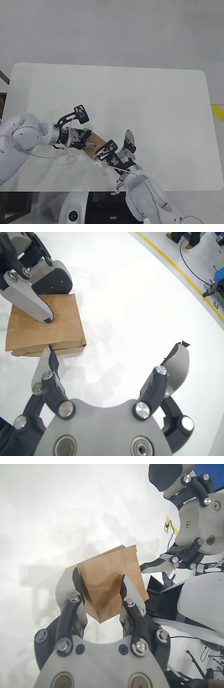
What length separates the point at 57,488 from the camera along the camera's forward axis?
6.71 inches

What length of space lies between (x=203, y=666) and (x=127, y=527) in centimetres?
382.4

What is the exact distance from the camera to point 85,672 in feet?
0.14

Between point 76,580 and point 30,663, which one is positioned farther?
point 30,663

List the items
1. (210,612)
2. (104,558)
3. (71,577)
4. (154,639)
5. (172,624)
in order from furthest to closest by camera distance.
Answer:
1. (172,624)
2. (210,612)
3. (104,558)
4. (71,577)
5. (154,639)

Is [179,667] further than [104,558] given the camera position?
Yes

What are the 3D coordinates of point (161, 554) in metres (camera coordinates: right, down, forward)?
(0.075, -0.032, 0.158)

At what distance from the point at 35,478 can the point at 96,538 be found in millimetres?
145

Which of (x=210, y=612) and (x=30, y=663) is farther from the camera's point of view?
(x=210, y=612)

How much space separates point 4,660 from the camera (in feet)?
0.39

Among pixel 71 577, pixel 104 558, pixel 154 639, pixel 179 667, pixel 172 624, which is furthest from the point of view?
pixel 179 667

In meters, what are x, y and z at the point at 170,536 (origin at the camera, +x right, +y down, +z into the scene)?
(0.815, -0.557, 1.466)

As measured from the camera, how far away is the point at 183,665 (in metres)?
1.84

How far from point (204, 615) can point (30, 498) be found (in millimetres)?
507

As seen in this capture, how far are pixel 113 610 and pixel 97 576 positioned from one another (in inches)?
2.02

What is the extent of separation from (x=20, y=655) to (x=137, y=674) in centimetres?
19.2

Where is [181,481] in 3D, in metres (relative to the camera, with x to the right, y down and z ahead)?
(0.077, -0.103, 0.109)

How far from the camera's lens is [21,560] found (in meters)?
0.14

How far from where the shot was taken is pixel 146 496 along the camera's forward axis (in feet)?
1.07

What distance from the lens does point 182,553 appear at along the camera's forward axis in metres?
0.13

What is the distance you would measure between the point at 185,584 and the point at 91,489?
1.462 ft

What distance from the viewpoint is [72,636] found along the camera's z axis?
58 millimetres

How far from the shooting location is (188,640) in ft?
6.20
